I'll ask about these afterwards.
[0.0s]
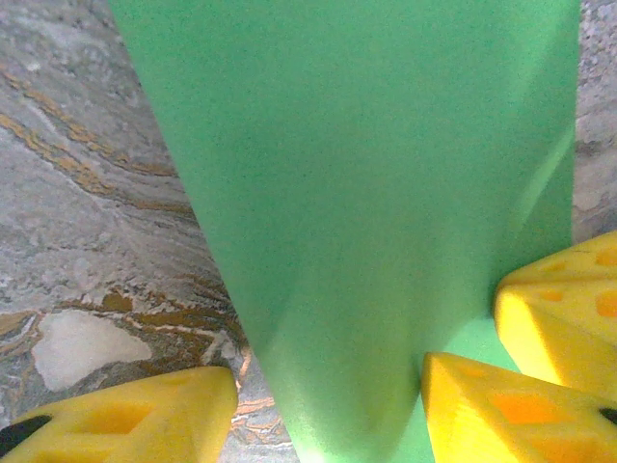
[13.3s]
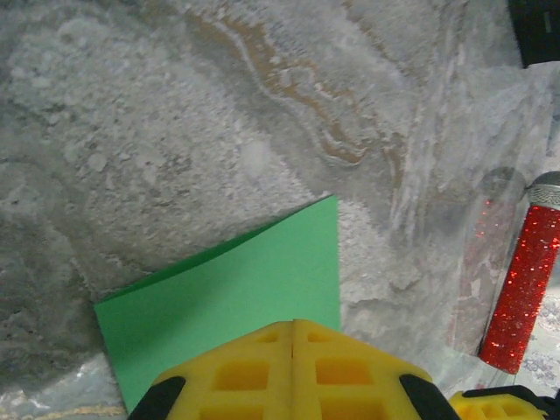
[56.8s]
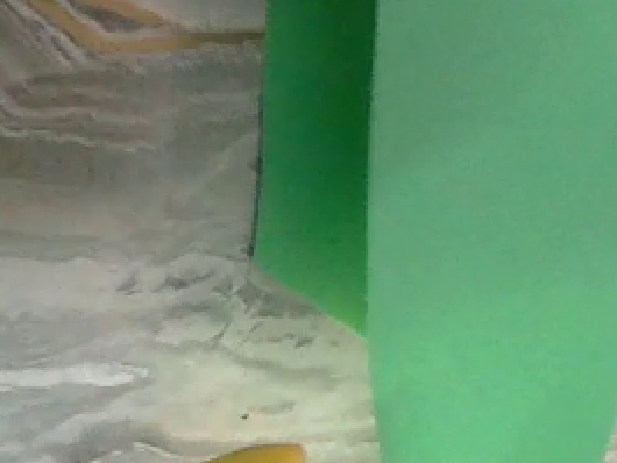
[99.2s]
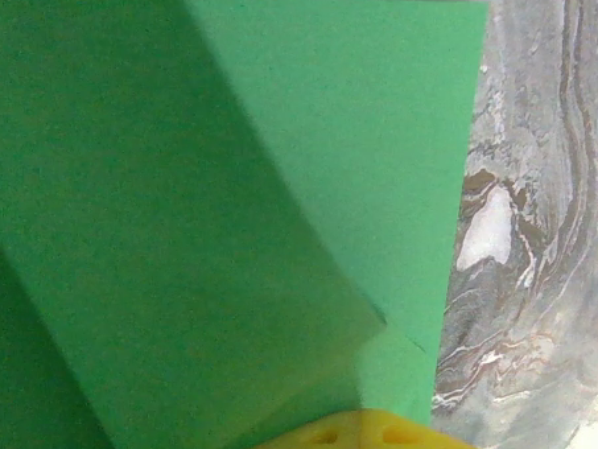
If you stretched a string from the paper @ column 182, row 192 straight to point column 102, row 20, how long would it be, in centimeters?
1.8 cm

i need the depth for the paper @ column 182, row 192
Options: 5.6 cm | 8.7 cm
5.6 cm

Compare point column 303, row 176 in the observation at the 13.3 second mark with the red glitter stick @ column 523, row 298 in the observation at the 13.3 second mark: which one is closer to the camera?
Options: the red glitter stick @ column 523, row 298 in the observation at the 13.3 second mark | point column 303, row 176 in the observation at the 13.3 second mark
point column 303, row 176 in the observation at the 13.3 second mark

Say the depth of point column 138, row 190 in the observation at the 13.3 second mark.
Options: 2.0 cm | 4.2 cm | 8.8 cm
8.8 cm

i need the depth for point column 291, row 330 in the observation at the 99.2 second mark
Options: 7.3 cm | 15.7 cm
7.3 cm

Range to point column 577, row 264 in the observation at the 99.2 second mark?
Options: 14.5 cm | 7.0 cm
14.5 cm

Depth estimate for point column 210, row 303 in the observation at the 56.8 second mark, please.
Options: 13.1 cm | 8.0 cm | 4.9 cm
13.1 cm

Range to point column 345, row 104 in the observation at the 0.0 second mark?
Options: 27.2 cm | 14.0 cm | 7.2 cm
7.2 cm

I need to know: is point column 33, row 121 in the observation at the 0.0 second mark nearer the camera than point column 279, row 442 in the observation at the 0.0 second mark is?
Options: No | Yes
Yes

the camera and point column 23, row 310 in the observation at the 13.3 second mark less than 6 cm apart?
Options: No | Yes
No

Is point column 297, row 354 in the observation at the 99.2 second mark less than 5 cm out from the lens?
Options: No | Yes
No

